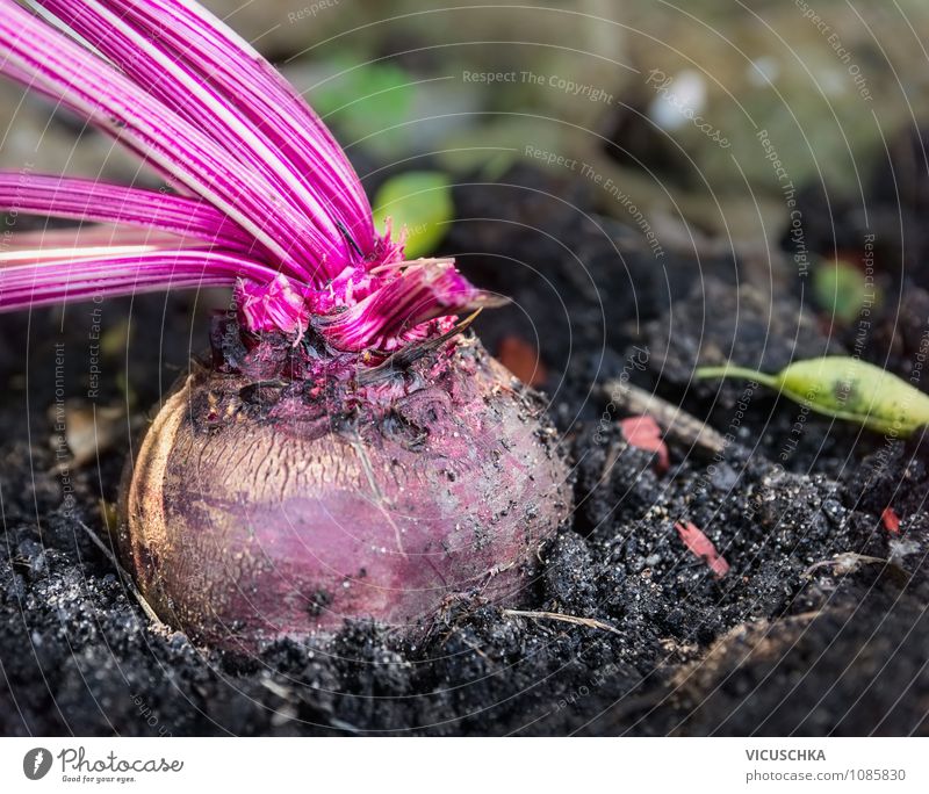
Input: Tell me the distance from the viewpoint to the beetroot @ column 340, row 499.
A: 25 centimetres B: 17 centimetres C: 12 centimetres
Output: A
